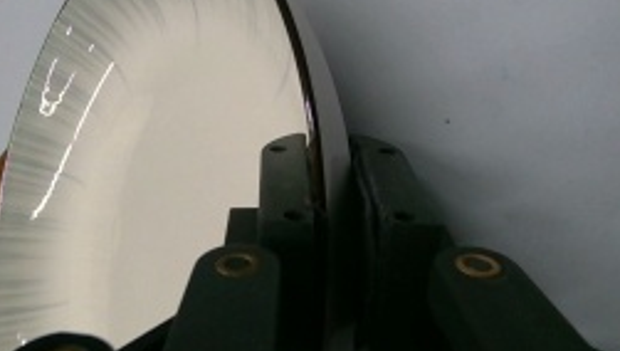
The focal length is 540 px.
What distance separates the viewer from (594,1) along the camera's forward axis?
0.315 ft

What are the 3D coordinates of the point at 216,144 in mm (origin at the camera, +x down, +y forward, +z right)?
(-9, 156, -28)

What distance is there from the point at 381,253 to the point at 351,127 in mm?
53

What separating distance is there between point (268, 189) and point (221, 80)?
0.266 feet

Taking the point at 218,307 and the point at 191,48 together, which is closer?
the point at 218,307

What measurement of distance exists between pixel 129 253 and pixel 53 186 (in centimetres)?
4.4

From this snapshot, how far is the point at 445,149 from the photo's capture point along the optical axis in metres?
0.11

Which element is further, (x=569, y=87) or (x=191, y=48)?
(x=191, y=48)

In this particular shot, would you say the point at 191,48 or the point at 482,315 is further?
the point at 191,48

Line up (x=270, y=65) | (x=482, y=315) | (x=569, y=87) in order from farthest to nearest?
(x=270, y=65), (x=569, y=87), (x=482, y=315)

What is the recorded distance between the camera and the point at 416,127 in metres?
0.12

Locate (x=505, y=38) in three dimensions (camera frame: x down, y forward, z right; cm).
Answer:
(-2.7, 10.7, 3.8)

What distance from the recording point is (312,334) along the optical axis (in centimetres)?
7.6

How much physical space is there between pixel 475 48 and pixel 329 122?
0.04m

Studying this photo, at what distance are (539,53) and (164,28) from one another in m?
0.12

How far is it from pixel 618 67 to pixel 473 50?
2.8cm

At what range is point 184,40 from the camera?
16.7 centimetres

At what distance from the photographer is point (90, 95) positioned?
19.1 cm

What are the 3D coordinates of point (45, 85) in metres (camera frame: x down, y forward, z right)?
(-0.034, 0.195, -0.099)

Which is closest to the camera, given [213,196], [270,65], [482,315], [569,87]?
[482,315]

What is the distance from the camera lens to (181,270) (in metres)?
0.16

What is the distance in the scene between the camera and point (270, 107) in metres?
0.13

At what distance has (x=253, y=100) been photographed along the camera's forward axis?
140 mm
